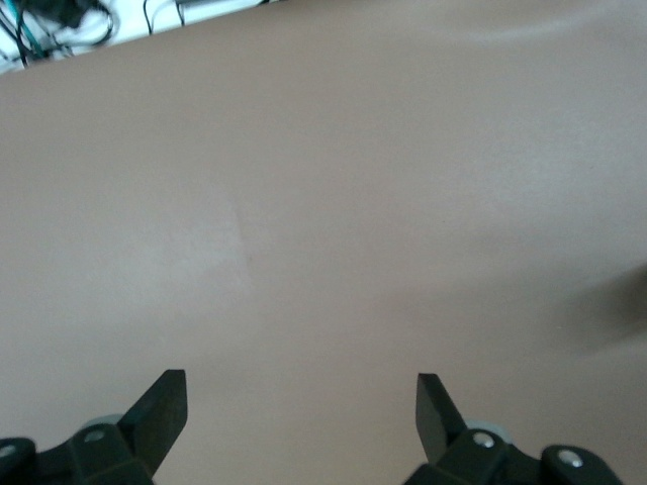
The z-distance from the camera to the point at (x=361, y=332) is 526 mm.
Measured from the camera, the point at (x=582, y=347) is 506 mm away.
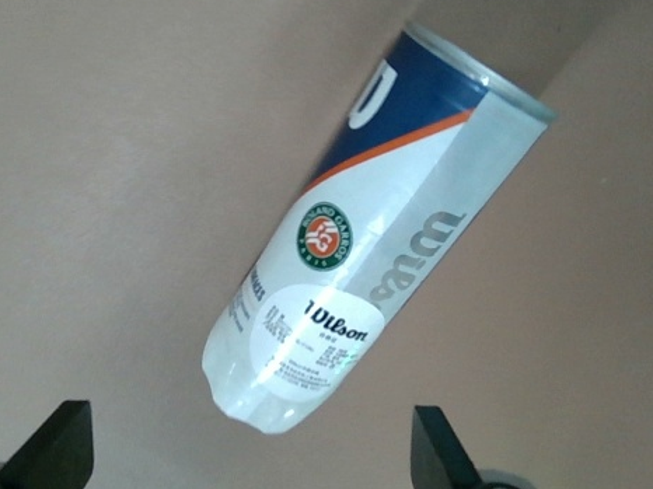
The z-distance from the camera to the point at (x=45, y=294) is 332 mm.
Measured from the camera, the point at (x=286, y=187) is 298 mm away.
